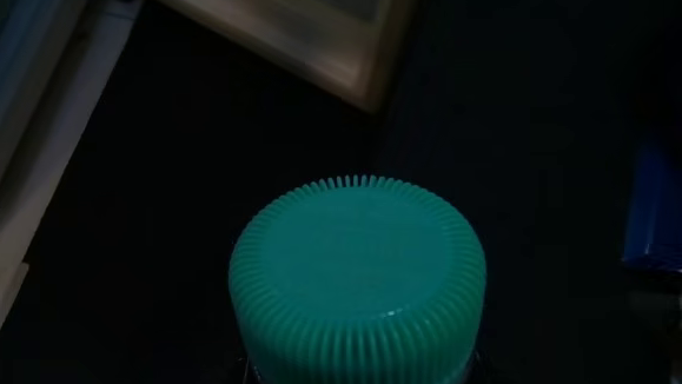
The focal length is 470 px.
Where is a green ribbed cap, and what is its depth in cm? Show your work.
Position in the image: (359, 271)
Endpoints: (232, 300), (482, 300)
Span in pixels = 482 - 232 = 250 px
Physical span ≈ 3.3 cm
Distance from the camera = focal length * physical span / span in pixels = 470 * 3.3 / 250 = 6.2 cm
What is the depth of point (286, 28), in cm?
64.7
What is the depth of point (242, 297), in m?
0.063
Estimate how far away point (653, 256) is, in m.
0.628
